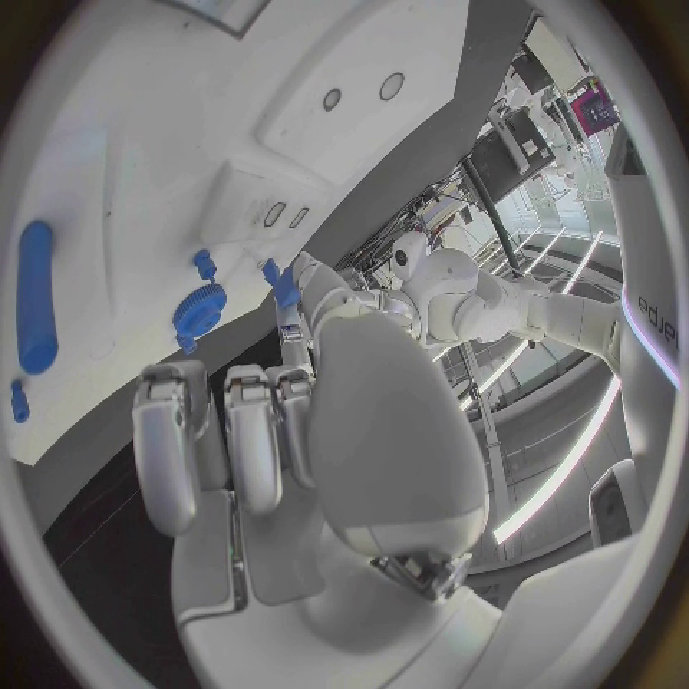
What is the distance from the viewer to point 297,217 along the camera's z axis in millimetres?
170

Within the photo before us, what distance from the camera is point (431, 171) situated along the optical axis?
33.6 cm

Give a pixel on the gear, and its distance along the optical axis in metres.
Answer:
[198, 309], 0.158 metres

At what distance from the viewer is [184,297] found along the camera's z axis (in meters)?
0.14

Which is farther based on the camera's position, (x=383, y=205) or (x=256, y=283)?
(x=383, y=205)

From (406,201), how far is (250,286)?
43.8cm

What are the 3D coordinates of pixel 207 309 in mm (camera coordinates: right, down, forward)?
(-130, -28, 165)

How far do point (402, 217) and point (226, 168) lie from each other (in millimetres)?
578

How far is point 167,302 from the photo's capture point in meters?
0.12

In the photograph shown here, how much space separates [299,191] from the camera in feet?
0.46

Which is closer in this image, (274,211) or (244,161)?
(244,161)

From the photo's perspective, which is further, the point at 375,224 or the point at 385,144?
the point at 375,224

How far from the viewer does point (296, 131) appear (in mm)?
84

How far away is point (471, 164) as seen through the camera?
0.37 m

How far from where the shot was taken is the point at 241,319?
33.6 centimetres

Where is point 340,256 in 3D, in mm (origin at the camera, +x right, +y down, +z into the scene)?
(7, -190, 501)

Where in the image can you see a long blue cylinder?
(35,294)

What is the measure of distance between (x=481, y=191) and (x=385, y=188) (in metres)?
0.35

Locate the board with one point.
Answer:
[144, 131]

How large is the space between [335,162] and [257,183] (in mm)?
70

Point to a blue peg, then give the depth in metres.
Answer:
(205,263), 0.122 metres
